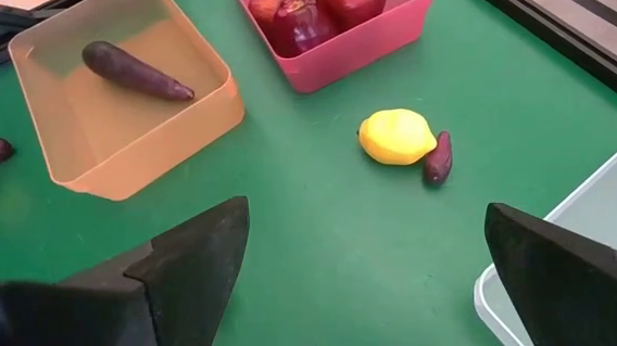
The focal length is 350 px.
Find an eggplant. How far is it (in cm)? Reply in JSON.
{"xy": [437, 158], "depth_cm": 31.8}
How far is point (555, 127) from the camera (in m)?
0.343
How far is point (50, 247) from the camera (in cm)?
35.1
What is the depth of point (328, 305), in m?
0.293
